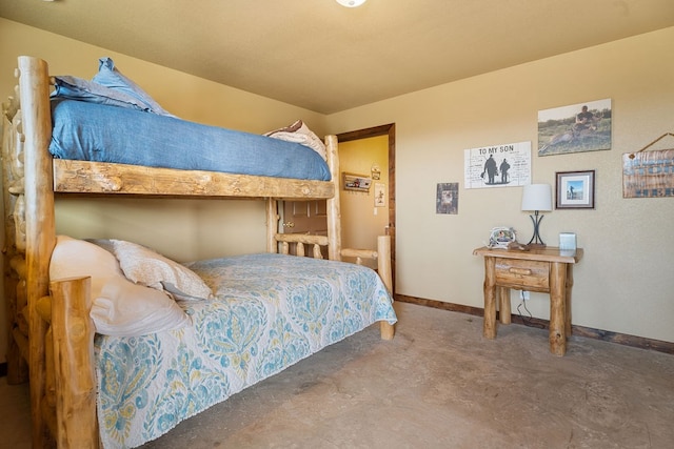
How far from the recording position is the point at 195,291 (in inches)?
62.6

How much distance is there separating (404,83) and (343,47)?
1.03 meters

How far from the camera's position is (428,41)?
250cm

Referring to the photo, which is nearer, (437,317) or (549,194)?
(549,194)

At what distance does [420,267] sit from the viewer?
3.68 meters

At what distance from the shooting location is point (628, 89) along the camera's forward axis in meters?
2.52

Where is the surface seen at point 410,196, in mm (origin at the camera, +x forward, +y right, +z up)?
(3732, 843, 327)

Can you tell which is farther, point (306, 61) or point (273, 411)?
point (306, 61)

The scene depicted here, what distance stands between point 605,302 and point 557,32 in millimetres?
2155

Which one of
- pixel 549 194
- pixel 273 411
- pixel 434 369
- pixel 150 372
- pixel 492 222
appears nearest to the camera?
pixel 150 372

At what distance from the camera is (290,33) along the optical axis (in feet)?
7.70

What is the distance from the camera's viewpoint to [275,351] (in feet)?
5.72

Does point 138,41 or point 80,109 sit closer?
point 80,109

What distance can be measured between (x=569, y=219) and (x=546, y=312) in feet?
2.84

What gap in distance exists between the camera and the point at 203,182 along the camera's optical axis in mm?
1861

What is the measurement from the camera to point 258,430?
1.61m

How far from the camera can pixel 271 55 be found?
2691 millimetres

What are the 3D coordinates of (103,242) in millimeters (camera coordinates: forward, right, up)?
(1935, -1392, -107)

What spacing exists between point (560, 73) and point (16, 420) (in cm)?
441

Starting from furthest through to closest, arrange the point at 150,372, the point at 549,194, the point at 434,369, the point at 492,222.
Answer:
the point at 492,222 → the point at 549,194 → the point at 434,369 → the point at 150,372

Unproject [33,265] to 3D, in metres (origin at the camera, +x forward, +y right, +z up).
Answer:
(1.35, -1.26, -0.17)

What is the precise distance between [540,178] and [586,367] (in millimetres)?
1565

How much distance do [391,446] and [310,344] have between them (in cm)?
69
